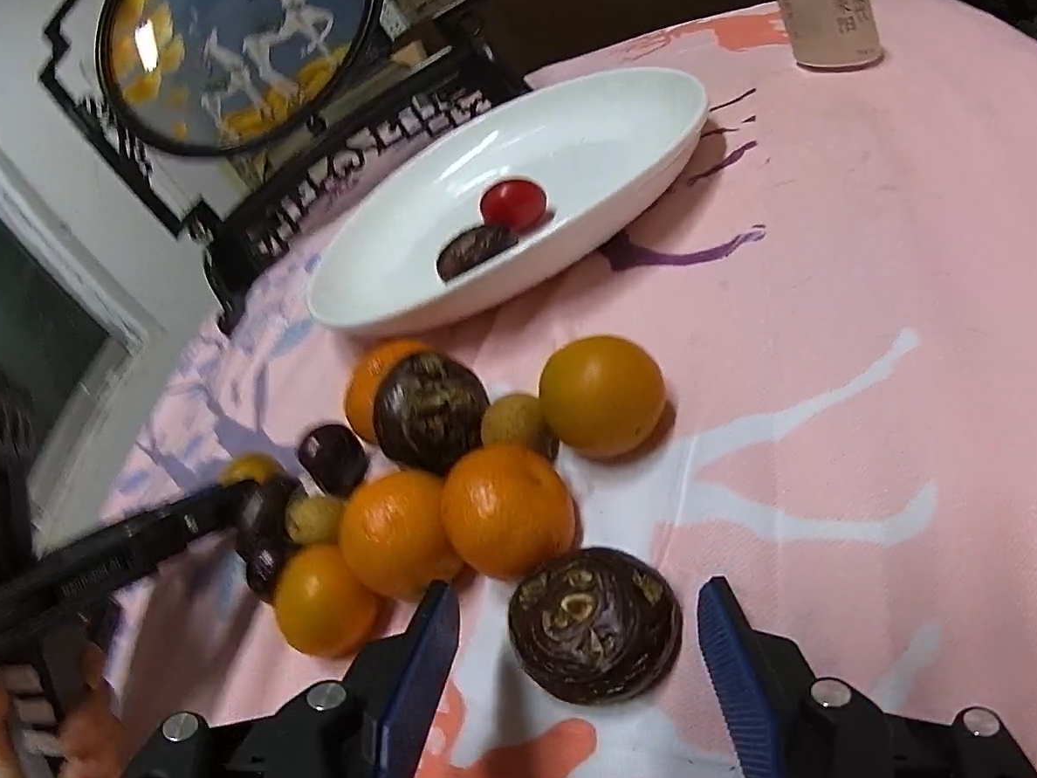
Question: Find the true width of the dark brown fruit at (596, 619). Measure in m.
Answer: 0.039 metres.

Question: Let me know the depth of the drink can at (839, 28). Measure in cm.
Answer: 22.8 centimetres.

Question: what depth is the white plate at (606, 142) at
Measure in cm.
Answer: 29.3 centimetres.

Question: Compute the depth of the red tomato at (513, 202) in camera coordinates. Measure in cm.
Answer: 24.0 centimetres.

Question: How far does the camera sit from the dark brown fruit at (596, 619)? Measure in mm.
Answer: 116 millimetres.

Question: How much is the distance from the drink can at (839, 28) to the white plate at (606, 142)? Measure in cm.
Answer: 17.7 centimetres.

